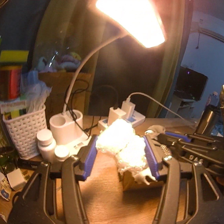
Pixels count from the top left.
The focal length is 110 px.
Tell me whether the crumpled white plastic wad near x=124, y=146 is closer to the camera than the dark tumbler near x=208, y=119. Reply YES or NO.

YES.

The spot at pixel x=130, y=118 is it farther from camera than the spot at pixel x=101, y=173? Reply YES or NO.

YES.

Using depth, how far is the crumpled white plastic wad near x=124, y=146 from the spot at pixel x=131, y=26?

Approx. 13.5 cm.

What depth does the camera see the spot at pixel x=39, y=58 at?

Approx. 23.6 cm.

